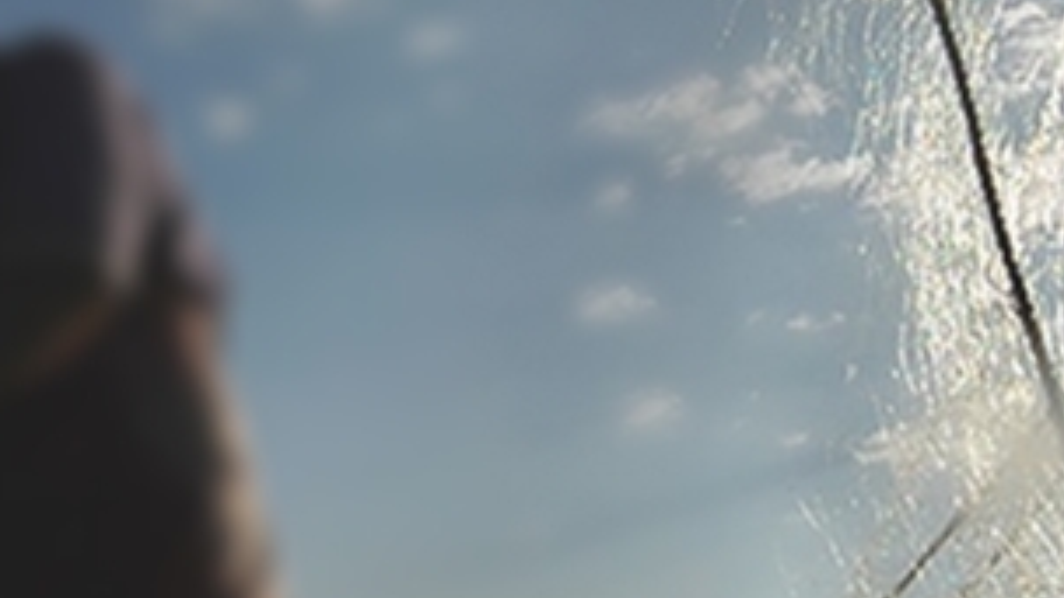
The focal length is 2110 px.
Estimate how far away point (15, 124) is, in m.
2.192
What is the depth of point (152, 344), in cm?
223.4
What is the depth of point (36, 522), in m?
2.181
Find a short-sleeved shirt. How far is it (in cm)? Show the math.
Location: (127, 382)
Edge pixels: (1, 54), (127, 564)
Span in the image = sqrt((127 - 1)^2 + (564 - 54)^2) = 525 px
True span: about 55.1 cm
Distance = focal length * true span / span in the image = 2110 * 55.1 / 525 = 221.4 cm
